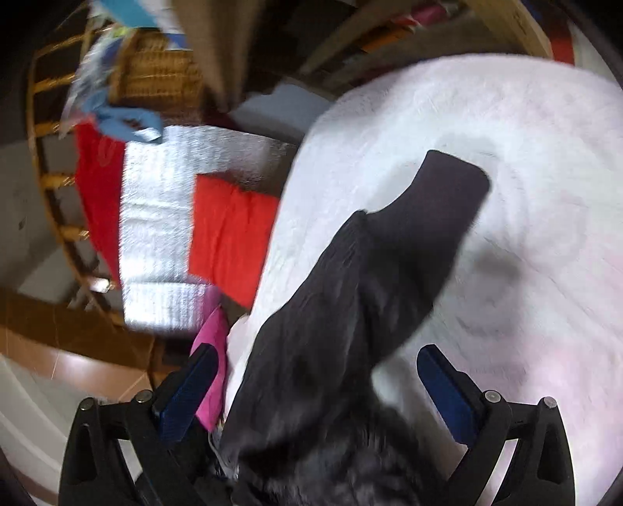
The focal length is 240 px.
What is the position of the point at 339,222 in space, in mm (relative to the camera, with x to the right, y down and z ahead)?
(29, -64, 288)

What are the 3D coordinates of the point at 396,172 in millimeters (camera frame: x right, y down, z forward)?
(75, -94, 199)

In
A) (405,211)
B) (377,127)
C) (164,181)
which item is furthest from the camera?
(164,181)

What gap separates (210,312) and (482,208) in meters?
1.093

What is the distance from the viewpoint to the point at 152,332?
3.102ft

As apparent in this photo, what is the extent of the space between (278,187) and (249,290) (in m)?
0.382

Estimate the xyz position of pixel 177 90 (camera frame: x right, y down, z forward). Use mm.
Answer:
(-260, -345, 293)

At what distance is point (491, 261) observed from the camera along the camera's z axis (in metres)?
0.110

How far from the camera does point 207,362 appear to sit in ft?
0.328

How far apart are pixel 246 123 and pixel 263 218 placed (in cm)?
36.6

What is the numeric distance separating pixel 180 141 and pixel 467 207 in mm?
821

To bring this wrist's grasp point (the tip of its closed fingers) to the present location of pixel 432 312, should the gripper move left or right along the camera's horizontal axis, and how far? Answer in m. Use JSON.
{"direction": "right", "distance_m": 0.078}

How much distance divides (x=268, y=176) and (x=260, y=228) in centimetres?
25.0

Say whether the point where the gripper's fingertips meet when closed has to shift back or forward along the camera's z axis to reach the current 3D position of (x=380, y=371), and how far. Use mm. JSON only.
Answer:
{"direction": "forward", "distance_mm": 47}

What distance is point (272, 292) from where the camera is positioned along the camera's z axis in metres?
0.497

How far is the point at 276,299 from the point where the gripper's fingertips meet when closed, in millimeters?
348

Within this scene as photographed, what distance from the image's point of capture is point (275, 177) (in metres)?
0.794

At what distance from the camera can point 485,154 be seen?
0.372 feet

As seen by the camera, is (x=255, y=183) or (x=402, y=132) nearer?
(x=402, y=132)

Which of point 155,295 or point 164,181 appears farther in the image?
point 155,295

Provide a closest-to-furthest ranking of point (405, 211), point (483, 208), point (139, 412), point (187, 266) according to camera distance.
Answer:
point (139, 412) → point (483, 208) → point (405, 211) → point (187, 266)

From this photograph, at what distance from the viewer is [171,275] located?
2.856 feet

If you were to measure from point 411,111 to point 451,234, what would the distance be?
140mm

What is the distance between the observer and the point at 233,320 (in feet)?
3.065

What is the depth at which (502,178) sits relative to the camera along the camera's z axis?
10.4 cm

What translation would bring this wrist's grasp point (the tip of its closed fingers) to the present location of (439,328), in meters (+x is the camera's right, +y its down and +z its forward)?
(0.080, -0.001, 0.009)

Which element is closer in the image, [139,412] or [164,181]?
[139,412]
